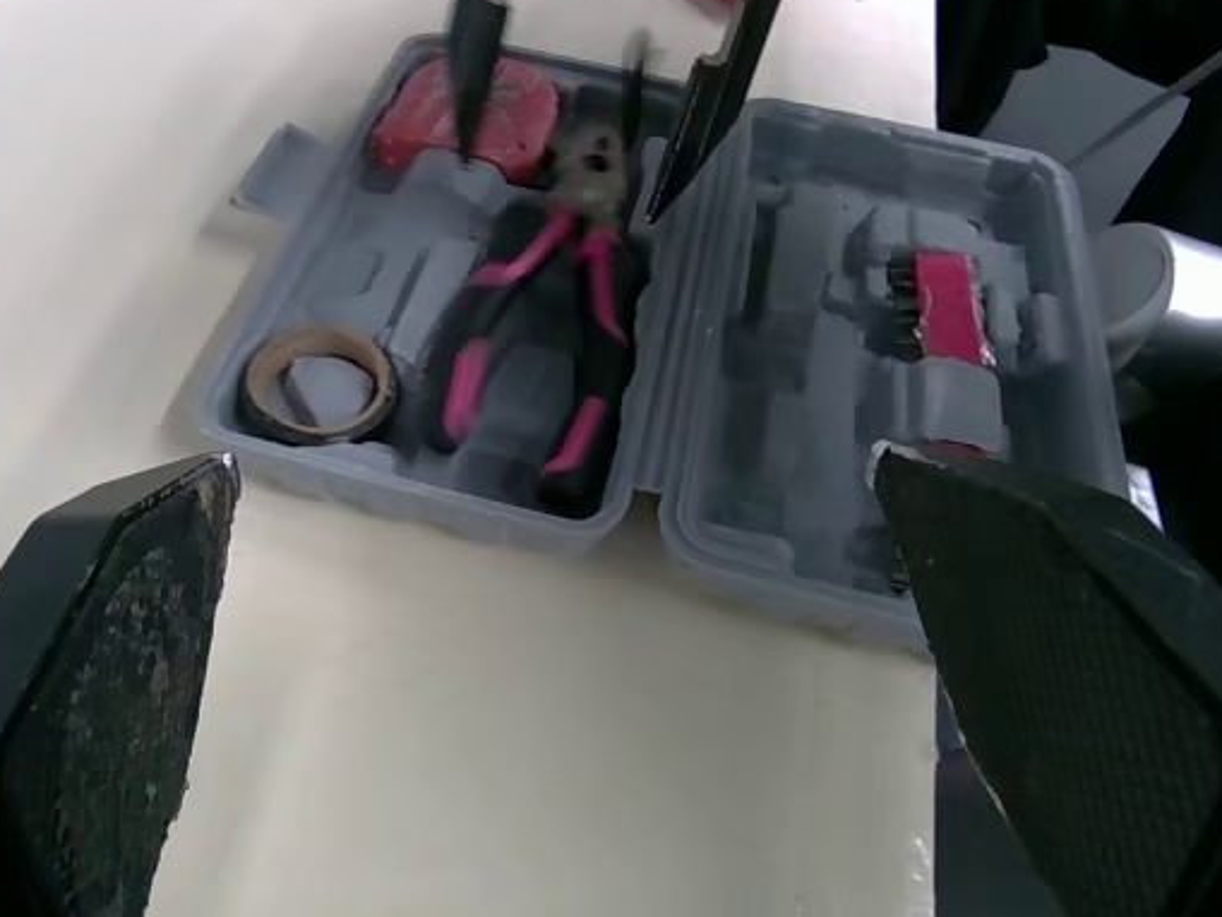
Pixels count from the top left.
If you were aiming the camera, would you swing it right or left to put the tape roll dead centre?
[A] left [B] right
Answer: A
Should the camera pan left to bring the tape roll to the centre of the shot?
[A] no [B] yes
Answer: B
